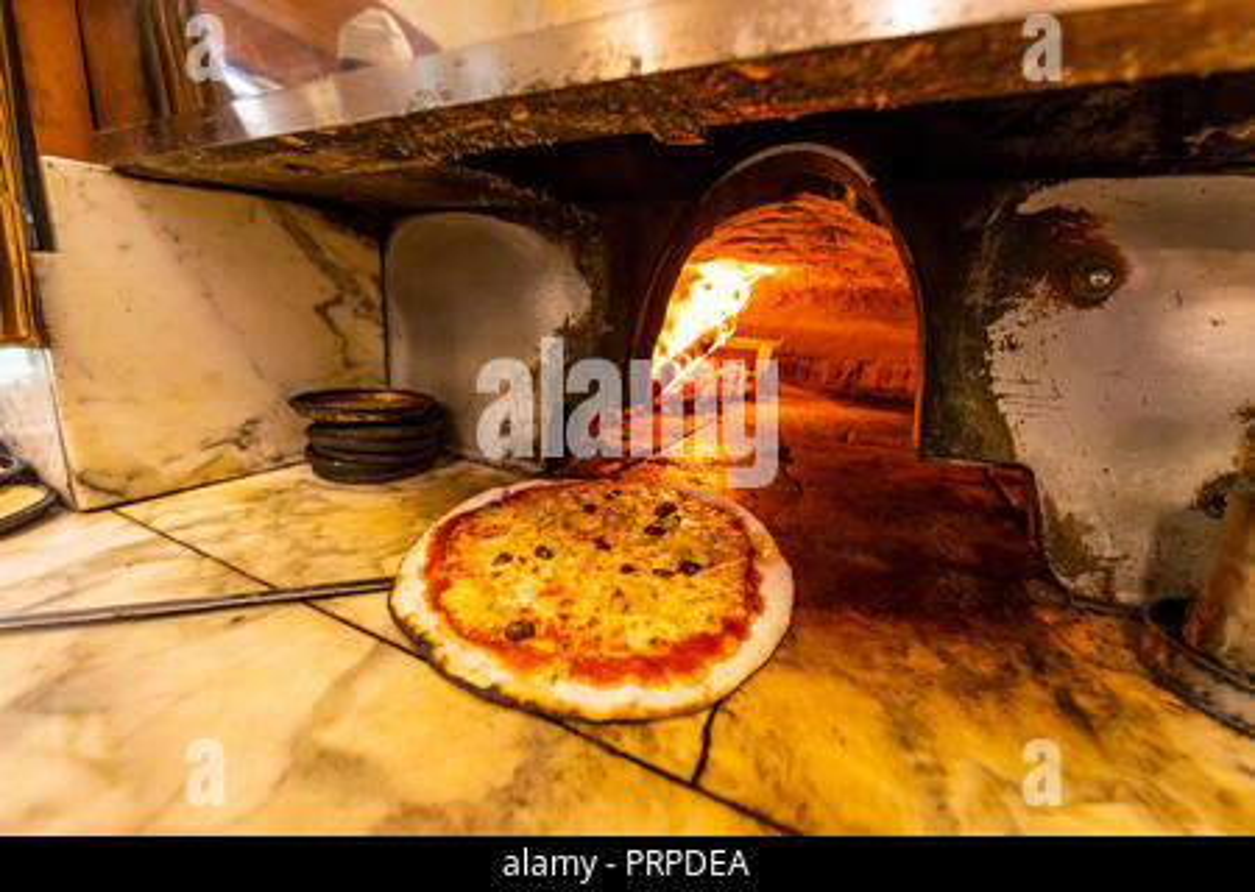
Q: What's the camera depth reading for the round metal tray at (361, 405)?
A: 84.3 centimetres.
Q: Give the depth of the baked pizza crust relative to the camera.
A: 45.1 centimetres.
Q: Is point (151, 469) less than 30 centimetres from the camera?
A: No.
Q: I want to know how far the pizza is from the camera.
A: 55.7 centimetres.
